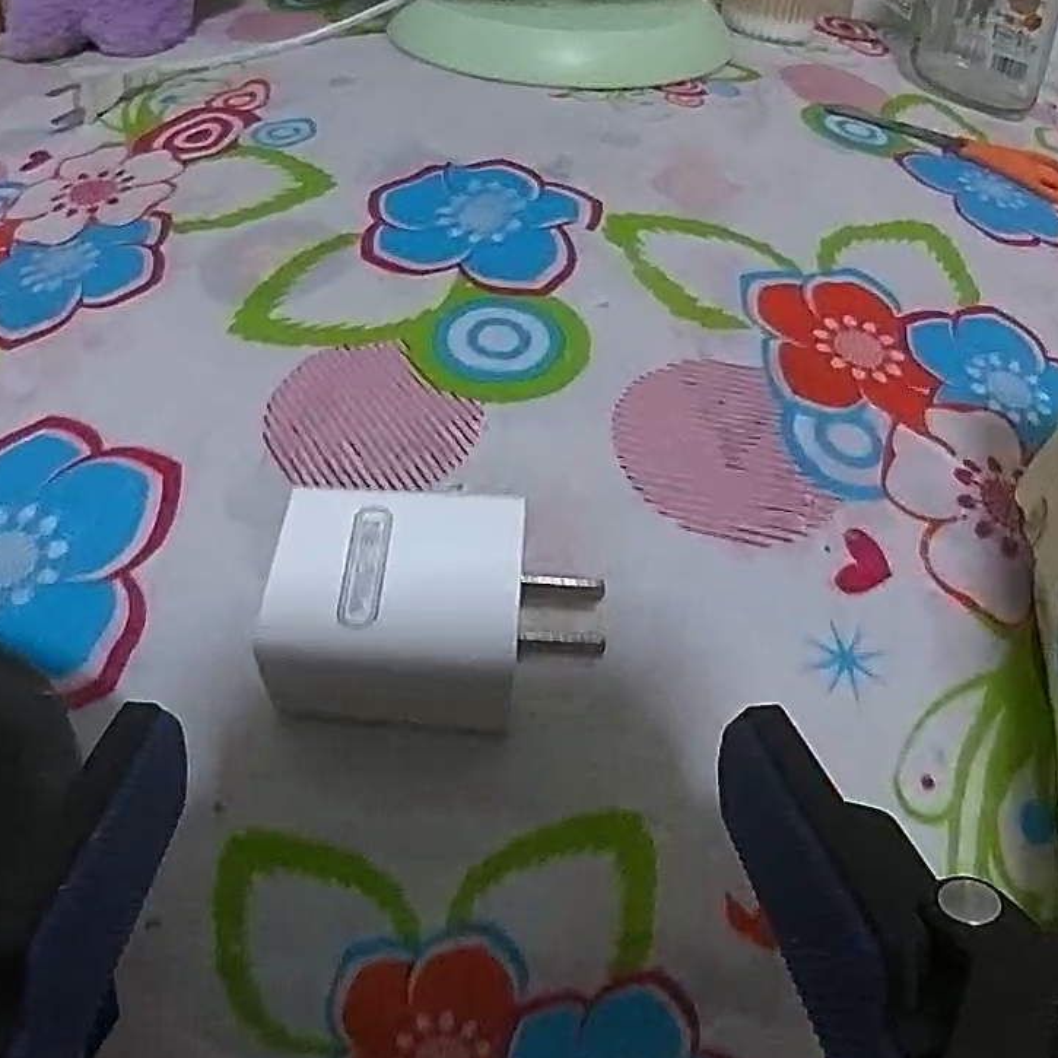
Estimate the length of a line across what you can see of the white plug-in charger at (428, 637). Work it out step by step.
True size ≈ 4.2 cm
Edges: (422, 724), (439, 494)
Size in pixels = √((439 - 422)² + (724 - 494)²) = 231 px
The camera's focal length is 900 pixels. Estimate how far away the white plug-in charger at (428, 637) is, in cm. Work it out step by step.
Depth = focal length × true size / size in pixels = 900 × 4.2 / 231 = 16.4 cm
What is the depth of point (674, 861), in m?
0.14
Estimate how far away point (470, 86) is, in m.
0.36
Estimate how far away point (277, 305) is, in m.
0.25
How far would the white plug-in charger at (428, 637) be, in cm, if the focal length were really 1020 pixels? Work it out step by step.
Depth = focal length × true size / size in pixels = 1020 × 4.2 / 231 = 18.5 cm
